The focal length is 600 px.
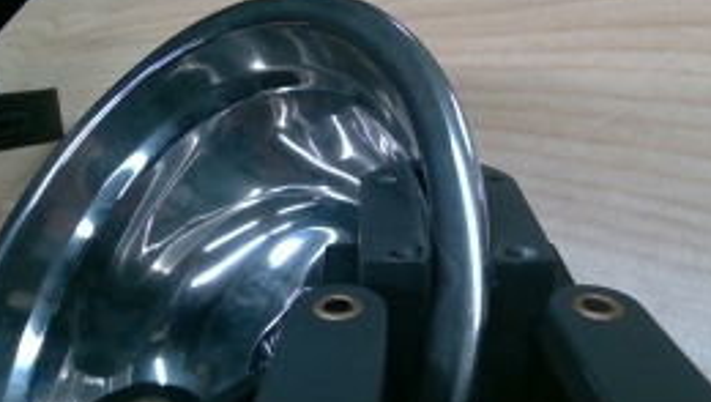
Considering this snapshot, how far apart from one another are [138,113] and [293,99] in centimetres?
4.9

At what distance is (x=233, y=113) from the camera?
0.175m

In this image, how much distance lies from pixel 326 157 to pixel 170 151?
52 mm

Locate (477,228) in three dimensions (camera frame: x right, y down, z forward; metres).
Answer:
(0.017, 0.004, 0.081)

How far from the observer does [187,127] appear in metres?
0.180

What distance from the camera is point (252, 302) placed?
0.159m

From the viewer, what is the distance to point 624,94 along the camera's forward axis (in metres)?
0.140

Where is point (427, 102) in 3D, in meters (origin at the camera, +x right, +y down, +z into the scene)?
(0.012, -0.016, 0.093)

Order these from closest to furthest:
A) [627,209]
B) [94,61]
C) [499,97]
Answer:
[627,209], [499,97], [94,61]

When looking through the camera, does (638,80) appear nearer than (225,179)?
Yes

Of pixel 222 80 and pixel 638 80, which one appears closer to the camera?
pixel 638 80

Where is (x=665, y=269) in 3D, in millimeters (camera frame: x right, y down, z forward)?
(61, 13, 114)

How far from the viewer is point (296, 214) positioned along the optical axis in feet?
0.538

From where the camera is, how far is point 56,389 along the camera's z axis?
170mm

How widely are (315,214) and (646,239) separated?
82mm

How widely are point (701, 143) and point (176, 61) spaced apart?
13.8 centimetres

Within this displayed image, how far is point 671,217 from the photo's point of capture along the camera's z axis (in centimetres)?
11.9

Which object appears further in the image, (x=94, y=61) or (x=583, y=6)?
(x=94, y=61)

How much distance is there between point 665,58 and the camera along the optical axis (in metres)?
0.140

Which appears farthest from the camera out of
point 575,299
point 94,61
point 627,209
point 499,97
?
point 94,61

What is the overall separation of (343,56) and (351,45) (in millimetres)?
13

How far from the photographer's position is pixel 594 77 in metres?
0.147

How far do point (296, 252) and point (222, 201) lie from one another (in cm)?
3.2
